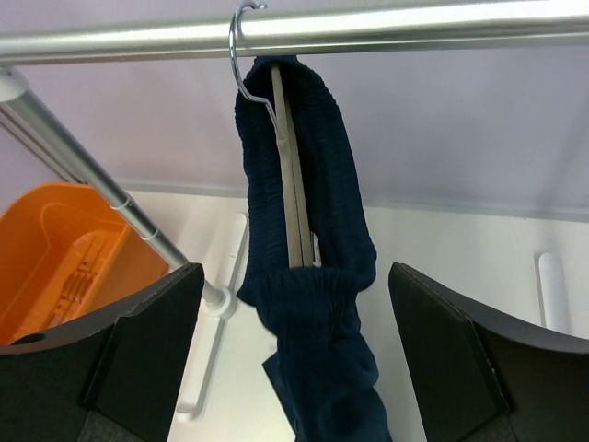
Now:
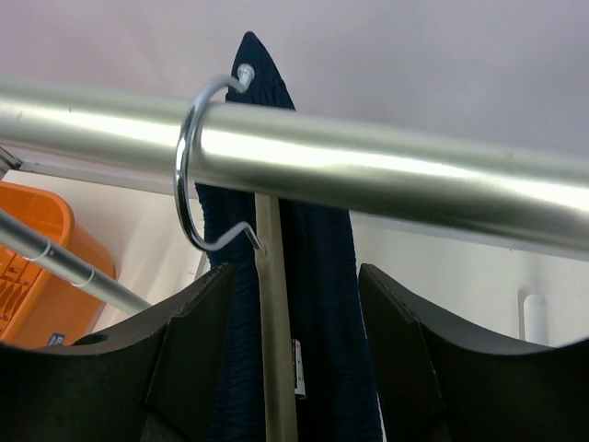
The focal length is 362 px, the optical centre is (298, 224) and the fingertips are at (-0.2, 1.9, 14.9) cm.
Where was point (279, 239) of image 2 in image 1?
[293, 134]
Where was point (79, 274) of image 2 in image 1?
[147, 229]
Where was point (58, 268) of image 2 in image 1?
[134, 220]
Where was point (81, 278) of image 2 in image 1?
[148, 232]
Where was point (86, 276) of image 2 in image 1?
[152, 231]
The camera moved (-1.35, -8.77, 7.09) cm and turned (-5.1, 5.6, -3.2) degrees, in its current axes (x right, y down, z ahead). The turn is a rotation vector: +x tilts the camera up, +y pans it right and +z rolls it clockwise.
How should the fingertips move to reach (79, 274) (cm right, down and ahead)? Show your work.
In image 1: (147, 229)
Lens distortion: small
Corrected for the turn = (147, 229) rotated by (5.1, -5.6, 3.2) degrees = (104, 186)
Parallax in y = 186 - 274 = -88 px
Pixels from centre = 186 - 224 = -38 px
Depth = (focal length · move down - pixels from centre · move ahead) / parallax = (362 · (-8.77) - (-38) · 7.09) / (-88) = (-3174.74 - (-269.42)) / (-88) = -2905.32 / (-88) = 33.0 cm
Right of the camera ≈ -20.2 cm
Down from the camera ≈ 4.6 cm
Offset = (right, down, depth) - fingertips = (-20.2, 4.6, 33.0) - (-0.2, 1.9, 14.9) = (-20.0, 2.7, 18.1) cm
Is that point where the fingertips would close? no
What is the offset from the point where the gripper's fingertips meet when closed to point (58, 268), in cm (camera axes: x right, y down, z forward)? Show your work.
In image 1: (134, 220)
Lens distortion: small
Corrected for the turn = (134, 220) rotated by (5.1, -5.6, 3.2) degrees = (89, 176)
Parallax in y = 176 - 268 = -92 px
Pixels from centre = 176 - 224 = -48 px
Depth = (focal length · move down - pixels from centre · move ahead) / parallax = (362 · (-8.77) - (-48) · 7.09) / (-92) = (-3174.74 - (-340.32)) / (-92) = -2834.42 / (-92) = 30.8 cm
Right of the camera ≈ -20.7 cm
Down from the camera ≈ 3.8 cm
Offset = (right, down, depth) - fingertips = (-20.7, 3.8, 30.8) - (-0.2, 1.9, 14.9) = (-20.5, 1.9, 15.9) cm
Is that point where the fingertips would close? no
